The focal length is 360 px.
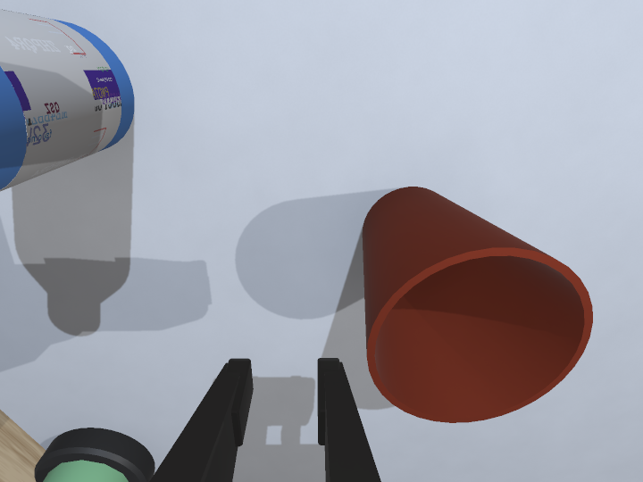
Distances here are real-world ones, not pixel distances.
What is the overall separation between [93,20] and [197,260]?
0.136 meters

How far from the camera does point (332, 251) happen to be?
23.3cm

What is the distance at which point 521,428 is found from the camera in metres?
0.315

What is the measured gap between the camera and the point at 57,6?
6.75 inches

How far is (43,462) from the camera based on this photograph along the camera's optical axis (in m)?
0.285

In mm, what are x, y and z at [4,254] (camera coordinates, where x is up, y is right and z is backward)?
(-9, -200, -227)

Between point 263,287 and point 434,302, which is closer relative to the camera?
point 434,302

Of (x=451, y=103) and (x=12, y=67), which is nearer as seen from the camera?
(x=12, y=67)

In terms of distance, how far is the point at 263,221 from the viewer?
223 millimetres

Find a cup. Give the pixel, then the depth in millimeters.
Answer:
(464, 311), 193 millimeters

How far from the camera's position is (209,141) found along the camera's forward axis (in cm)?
20.1

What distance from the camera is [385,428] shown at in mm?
310

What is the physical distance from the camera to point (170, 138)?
19.9cm

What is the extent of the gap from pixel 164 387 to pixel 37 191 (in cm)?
16.6

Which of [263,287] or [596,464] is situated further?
[596,464]

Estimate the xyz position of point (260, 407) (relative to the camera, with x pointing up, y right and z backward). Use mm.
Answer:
(-136, -50, -293)

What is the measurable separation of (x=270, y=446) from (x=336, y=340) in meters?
0.130

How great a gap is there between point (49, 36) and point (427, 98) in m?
0.172
